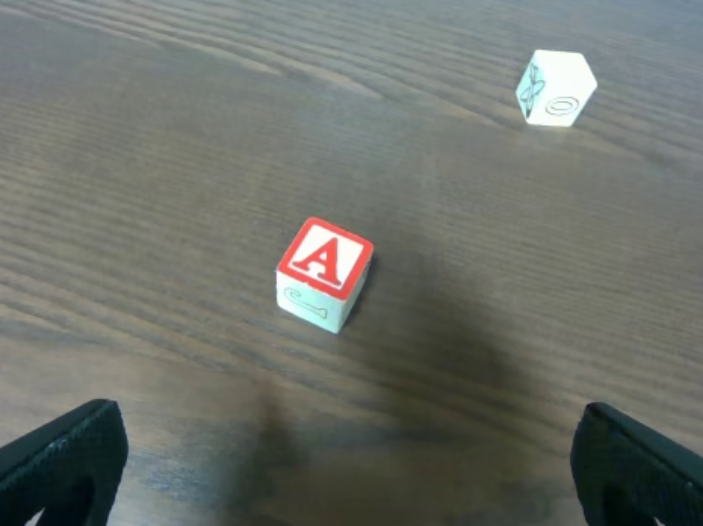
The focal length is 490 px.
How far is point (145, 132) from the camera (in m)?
0.256
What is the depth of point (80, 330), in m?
0.196
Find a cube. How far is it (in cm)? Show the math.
Location: (322, 268)
Edge pixels: (300, 316), (343, 230)
Size in pixels = √((343 - 300)² + (316 - 230)²) = 96 px
Actual size ≈ 3.9 cm
Distance from the camera = focal length × actual size / size in pixels = 490 × 3.9 / 96 = 19.9 cm
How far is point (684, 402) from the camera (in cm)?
20.7
